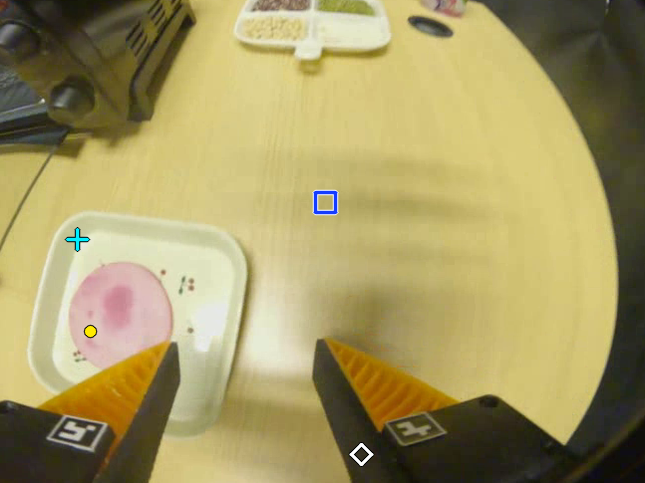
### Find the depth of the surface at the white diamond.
The camera is 79 millimetres from the surface at the white diamond.

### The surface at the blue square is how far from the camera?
It's roughly 216 millimetres from the lens.

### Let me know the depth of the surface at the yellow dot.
Looks like 174 millimetres.

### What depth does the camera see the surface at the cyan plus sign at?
It's about 194 millimetres away.

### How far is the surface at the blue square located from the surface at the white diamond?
Somewhere around 172 millimetres.

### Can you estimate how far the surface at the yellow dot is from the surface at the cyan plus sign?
~83 millimetres

